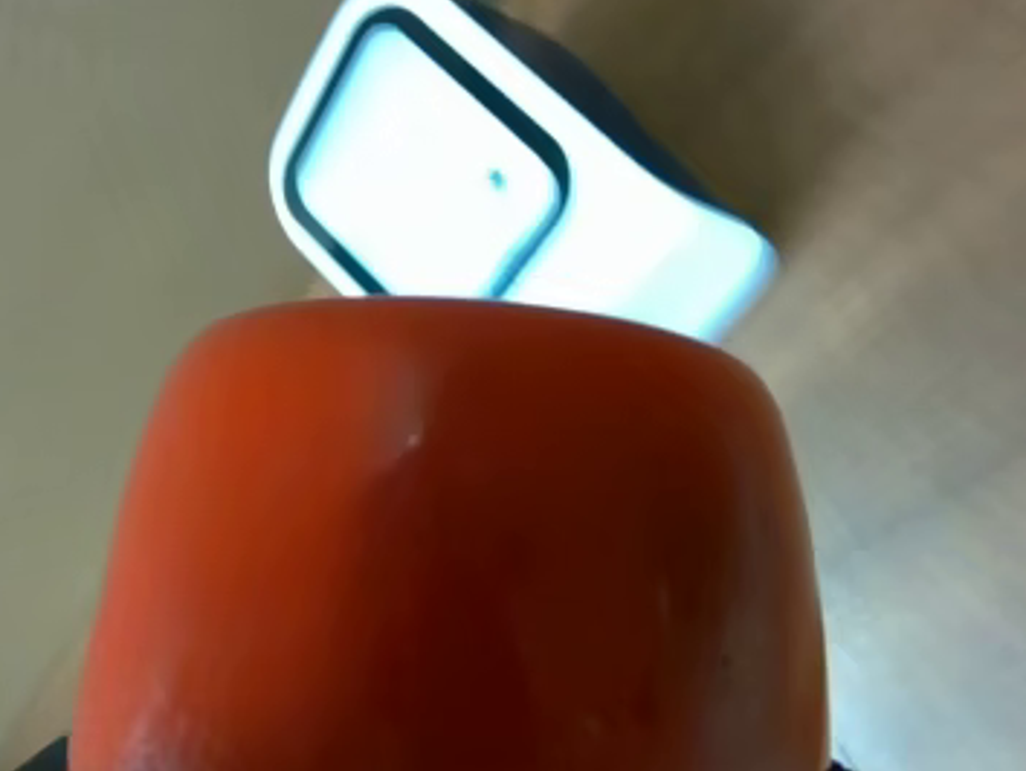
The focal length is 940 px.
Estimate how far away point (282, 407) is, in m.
0.073
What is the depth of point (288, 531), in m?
0.069
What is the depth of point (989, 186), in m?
0.225
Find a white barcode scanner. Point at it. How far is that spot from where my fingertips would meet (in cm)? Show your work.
Where the fingertips would meet: at (432, 765), depth ≈ 9.5 cm
White barcode scanner: at (473, 178), depth ≈ 25.1 cm
Forward = object depth − fingertip depth = 25.1 − 9.5 = 15.6 cm
Right of the fingertips ≈ 1.1 cm
Down from the fingertips ≈ -9.9 cm
Straight-line distance = √(forward² + right² + down²) = √(15.6² + 1.1² + (-9.9)²) = 18.5 cm
